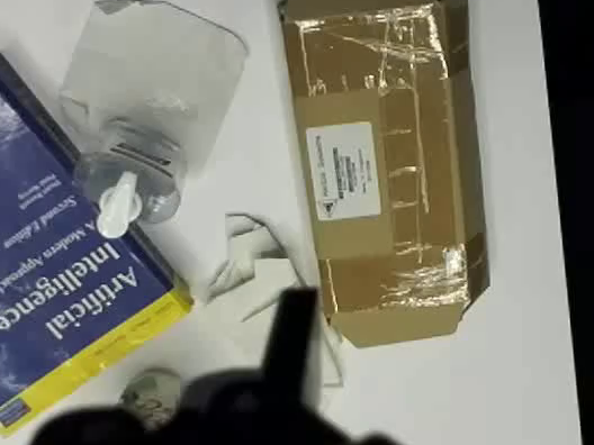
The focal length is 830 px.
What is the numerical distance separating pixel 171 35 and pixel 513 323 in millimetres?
398

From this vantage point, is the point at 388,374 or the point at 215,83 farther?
the point at 388,374

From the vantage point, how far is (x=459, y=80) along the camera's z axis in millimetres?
643

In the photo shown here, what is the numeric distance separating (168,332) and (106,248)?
0.352ft

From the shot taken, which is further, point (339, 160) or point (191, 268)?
point (191, 268)

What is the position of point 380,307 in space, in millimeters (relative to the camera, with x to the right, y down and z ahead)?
(70, 71, 682)

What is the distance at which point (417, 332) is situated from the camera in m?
0.692

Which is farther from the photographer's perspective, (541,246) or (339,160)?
(541,246)

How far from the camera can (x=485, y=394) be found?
2.554 ft

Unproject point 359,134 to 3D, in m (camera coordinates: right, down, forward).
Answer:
(0.049, -0.068, 0.633)

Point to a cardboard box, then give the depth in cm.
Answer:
[390, 144], 63.5 cm

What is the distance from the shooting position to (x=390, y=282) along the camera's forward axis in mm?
675

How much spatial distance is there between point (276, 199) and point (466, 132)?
17.0 cm

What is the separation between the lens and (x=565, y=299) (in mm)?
754

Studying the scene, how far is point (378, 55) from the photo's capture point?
2.006ft

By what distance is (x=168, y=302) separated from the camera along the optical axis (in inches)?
26.75

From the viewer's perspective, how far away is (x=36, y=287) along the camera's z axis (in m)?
0.667

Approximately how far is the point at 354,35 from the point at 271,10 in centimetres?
8.8
